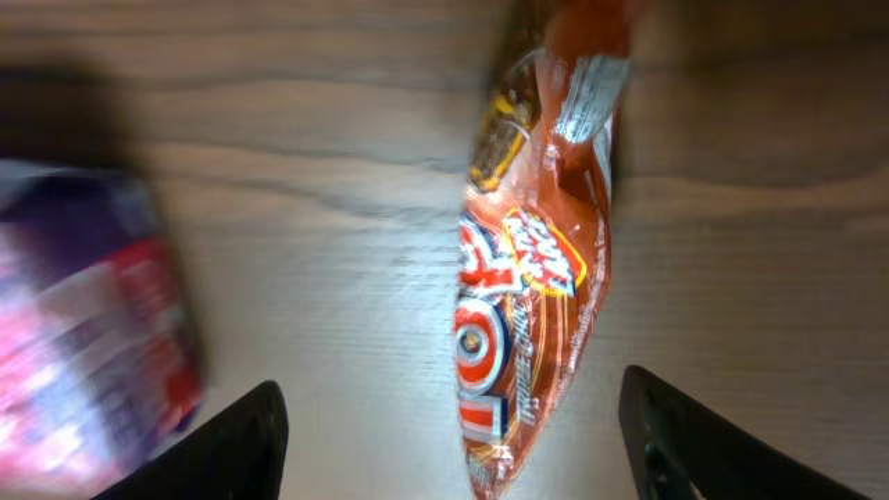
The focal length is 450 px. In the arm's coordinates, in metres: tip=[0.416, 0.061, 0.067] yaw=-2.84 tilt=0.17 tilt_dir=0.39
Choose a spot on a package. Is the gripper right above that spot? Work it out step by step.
Package: at (100, 367)
Spot straight below the gripper: (476, 258)
Gap right in the image ≈ -0.126 m
Gap up in the image ≈ -0.033 m
Image right, in the arm's axes = (cos(yaw), sin(yaw)) = (cos(-2.84), sin(-2.84)) = (-0.955, -0.297)
Image up, in the arm's axes = (-sin(yaw), cos(yaw)) = (0.297, -0.955)
Move = gap right * image right + gap up * image up = -0.126 * (-0.955, -0.297) + (-0.033) * (0.297, -0.955) = (0.111, 0.069) m
New position = tip + move = (0.416, 0.061) + (0.111, 0.069) = (0.527, 0.130) m
Distance to move = sqrt(0.111^2 + 0.069^2) = 0.131 m
Lined up (within 0.02 m)? 0.131 >= 0.02, so no
